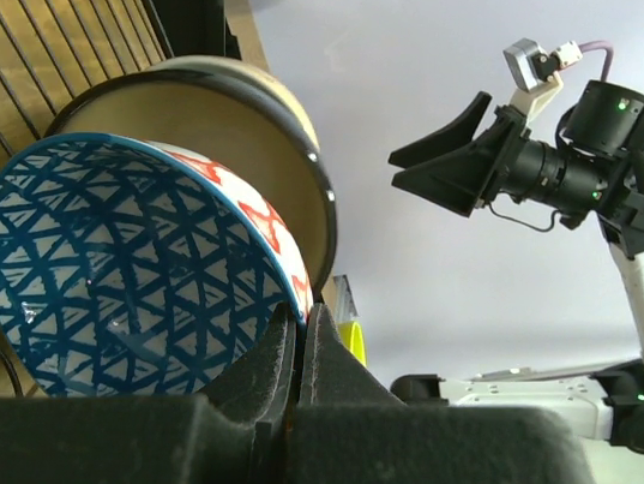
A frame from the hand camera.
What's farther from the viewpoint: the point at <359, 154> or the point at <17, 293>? The point at <359, 154>.
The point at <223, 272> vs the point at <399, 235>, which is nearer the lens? The point at <223, 272>.
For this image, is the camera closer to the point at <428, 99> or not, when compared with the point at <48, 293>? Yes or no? No.
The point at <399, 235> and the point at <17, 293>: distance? Around 712 millimetres.
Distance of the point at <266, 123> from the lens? Around 170 millimetres.
